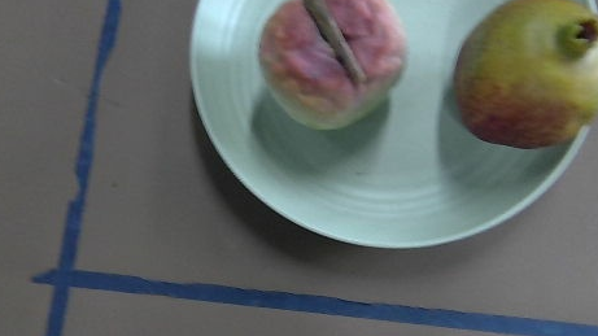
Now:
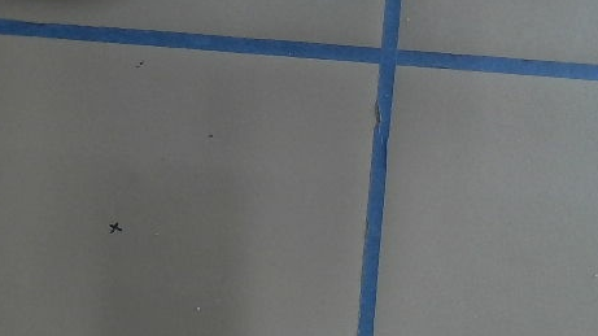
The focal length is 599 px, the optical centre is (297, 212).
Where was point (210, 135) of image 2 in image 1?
out of view
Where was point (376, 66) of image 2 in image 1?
out of view
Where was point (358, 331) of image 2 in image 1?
out of view
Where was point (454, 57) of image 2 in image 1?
out of view
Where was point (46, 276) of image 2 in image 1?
out of view
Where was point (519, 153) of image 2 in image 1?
out of view
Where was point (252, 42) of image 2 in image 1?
out of view
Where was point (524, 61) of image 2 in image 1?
out of view
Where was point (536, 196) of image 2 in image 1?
out of view
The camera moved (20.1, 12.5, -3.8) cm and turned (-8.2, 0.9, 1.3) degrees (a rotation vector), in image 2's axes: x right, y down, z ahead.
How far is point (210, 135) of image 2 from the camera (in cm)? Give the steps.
In image 1: out of view, so can't triangulate
Depth ≈ 38.8 cm
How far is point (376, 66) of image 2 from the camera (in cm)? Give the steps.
In image 1: out of view, so can't triangulate
Depth ≈ 38.7 cm
